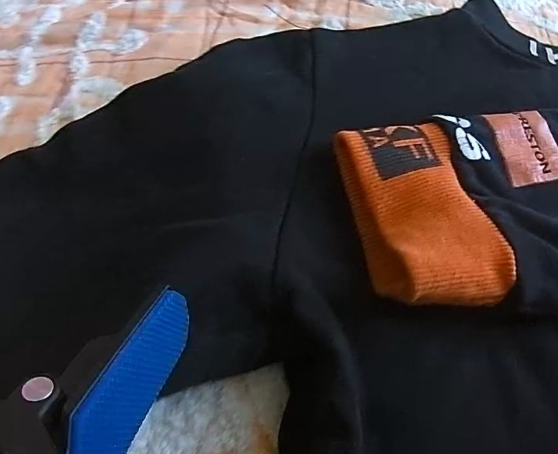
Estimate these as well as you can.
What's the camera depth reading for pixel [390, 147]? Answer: 19.6 centimeters
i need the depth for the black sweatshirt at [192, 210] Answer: 18.3 centimeters
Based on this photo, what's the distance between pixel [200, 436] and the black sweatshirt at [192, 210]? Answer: 8.4 centimeters
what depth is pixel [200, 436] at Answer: 15.1 centimeters
